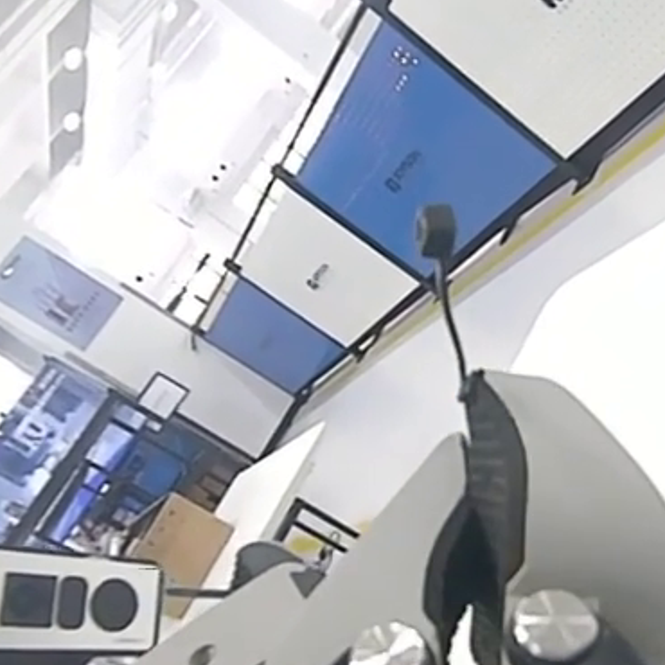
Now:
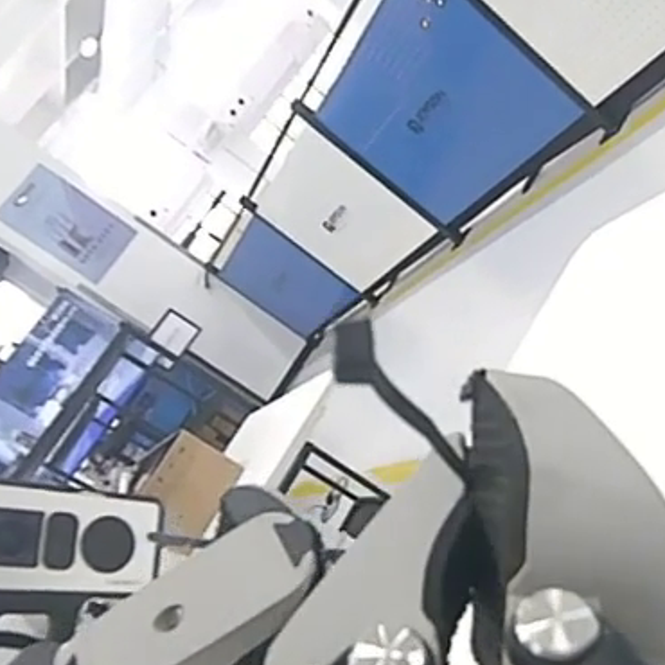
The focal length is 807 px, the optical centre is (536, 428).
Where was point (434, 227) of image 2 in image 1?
[415, 281]
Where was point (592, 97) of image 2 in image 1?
[562, 151]
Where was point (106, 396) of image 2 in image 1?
[96, 462]
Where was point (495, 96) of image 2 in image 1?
[468, 153]
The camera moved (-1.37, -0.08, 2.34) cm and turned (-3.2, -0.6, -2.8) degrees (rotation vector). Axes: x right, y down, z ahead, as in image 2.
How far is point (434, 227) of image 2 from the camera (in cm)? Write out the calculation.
In image 1: (415, 281)
Lens distortion: small
With the camera's turn undone = (415, 281) rotated by (3.2, 0.6, 2.8) degrees = (431, 229)
Shift in x = 431 - 434 = -3 px, too small to triangulate
Estimated depth: about 426.3 cm
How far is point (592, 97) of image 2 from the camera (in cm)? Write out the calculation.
In image 1: (562, 151)
Lens distortion: small
With the camera's turn undone = (562, 151) rotated by (3.2, 0.6, 2.8) degrees = (586, 101)
Shift in x = 586 - 592 = -6 px, too small to triangulate
Estimated depth: about 321.1 cm
